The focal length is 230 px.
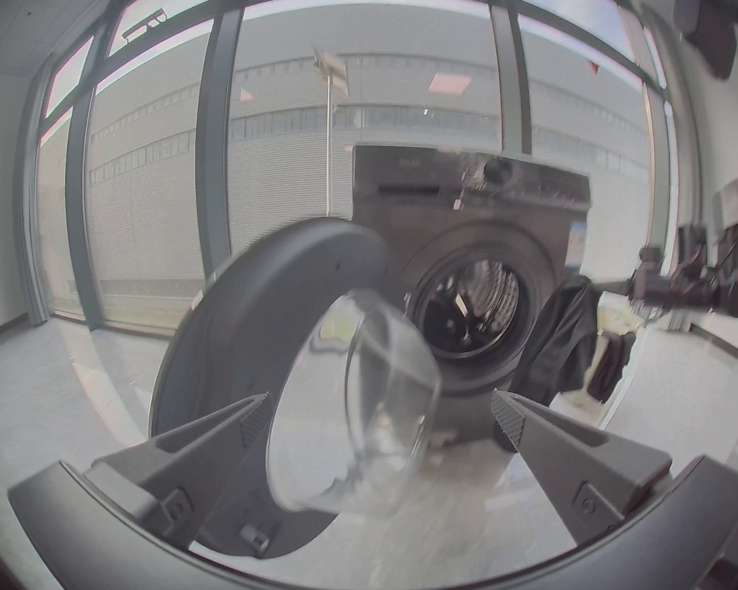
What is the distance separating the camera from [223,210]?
1031 millimetres

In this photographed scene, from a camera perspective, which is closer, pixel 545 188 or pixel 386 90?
pixel 545 188

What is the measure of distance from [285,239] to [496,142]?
129.0cm

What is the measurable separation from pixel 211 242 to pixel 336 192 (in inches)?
26.24

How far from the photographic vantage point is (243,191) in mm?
1043

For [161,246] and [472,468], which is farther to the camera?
[161,246]

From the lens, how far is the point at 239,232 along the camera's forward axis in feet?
3.644

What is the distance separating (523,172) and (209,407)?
60.5cm

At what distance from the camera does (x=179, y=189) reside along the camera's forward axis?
3.069 ft

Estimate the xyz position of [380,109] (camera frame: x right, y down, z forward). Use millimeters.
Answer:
(52, -896, 925)

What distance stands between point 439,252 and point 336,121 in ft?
3.074

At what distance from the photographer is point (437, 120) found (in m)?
0.935

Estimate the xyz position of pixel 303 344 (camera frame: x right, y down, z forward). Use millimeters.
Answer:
(-56, 43, 197)

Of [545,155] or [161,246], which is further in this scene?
[161,246]

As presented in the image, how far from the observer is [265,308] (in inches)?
6.12

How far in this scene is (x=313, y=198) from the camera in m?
1.058

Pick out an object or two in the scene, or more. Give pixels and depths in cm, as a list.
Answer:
- door (261, 338): 15.5 cm

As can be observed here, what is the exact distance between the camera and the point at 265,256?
158 millimetres
